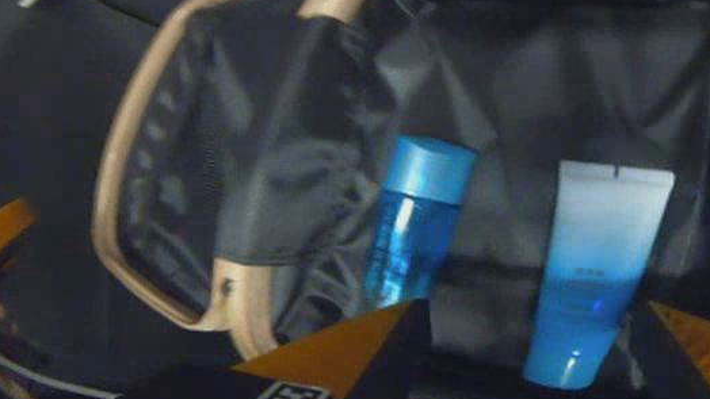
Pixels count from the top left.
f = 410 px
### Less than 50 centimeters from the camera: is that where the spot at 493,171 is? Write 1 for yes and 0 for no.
1

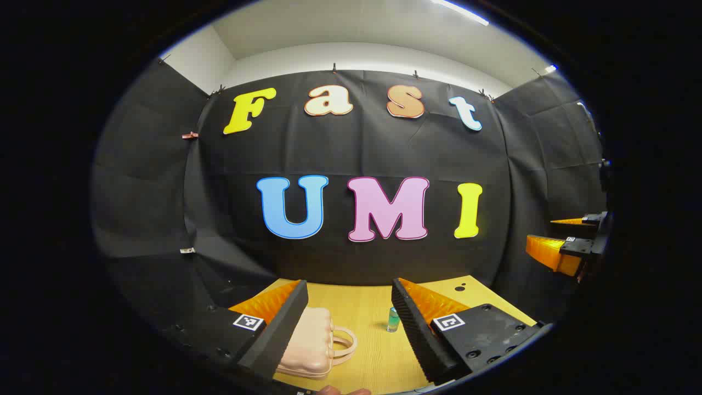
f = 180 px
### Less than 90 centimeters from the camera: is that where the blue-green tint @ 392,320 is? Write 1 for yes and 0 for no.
1

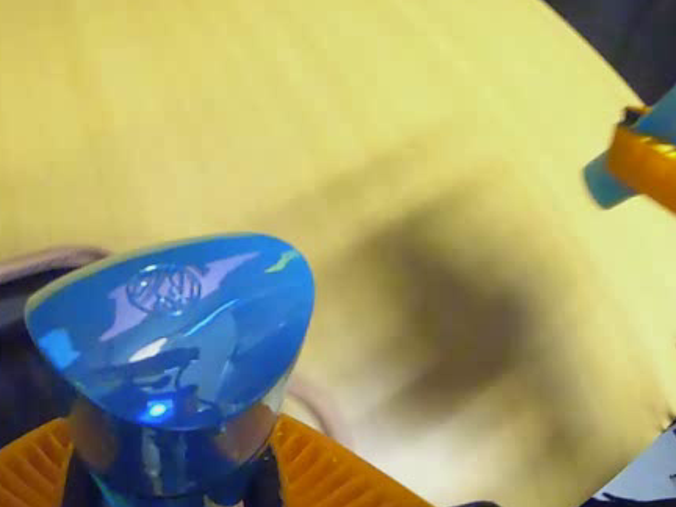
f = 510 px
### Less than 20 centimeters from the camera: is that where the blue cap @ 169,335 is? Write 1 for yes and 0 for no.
1

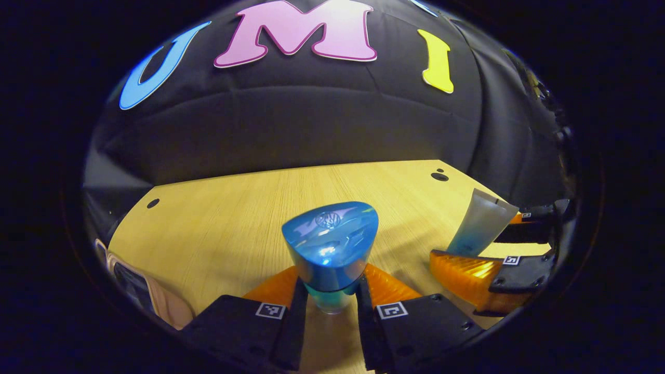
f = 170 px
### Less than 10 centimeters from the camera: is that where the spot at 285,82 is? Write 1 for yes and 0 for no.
0

